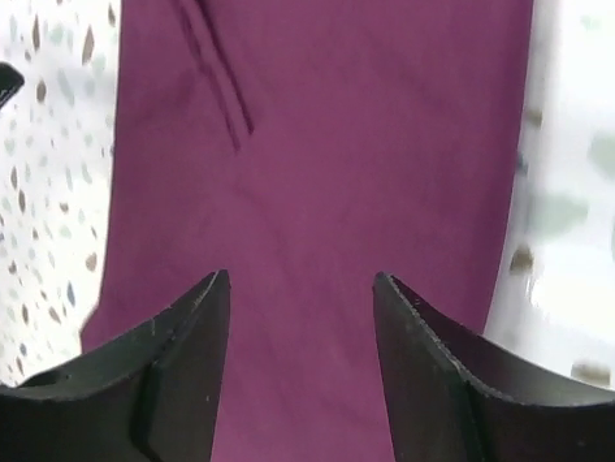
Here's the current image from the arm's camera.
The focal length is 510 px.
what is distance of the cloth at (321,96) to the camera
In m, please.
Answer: 0.250 m
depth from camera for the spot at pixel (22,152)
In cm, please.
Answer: 45.1 cm
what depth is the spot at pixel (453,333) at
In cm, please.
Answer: 9.6 cm
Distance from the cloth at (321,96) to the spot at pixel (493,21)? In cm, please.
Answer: 8.6 cm
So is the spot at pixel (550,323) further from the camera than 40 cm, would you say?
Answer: No
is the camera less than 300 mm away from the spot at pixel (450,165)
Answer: Yes
